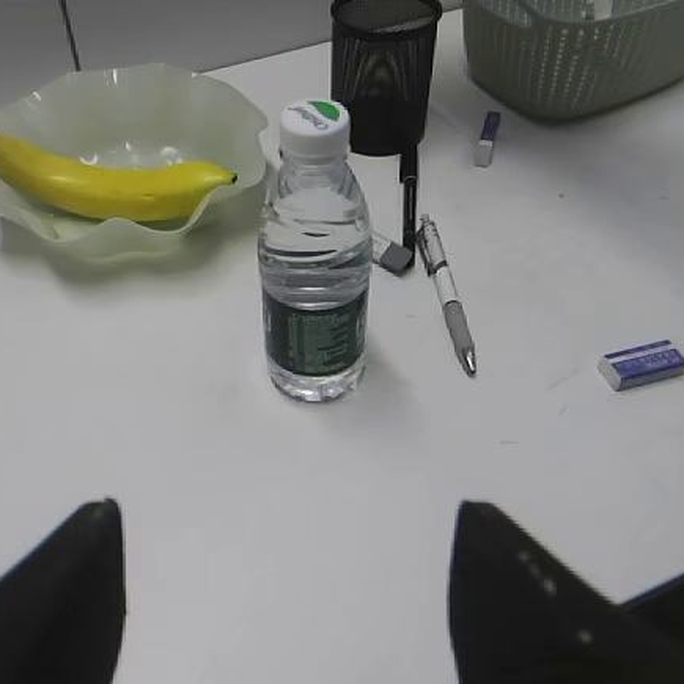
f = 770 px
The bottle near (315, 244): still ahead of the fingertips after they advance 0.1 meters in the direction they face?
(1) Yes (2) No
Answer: (1) Yes
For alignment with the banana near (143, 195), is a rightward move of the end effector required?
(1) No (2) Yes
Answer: (1) No
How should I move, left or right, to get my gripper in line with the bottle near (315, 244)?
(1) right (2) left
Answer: (1) right
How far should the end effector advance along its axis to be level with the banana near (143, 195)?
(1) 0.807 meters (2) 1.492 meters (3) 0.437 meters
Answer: (3) 0.437 meters
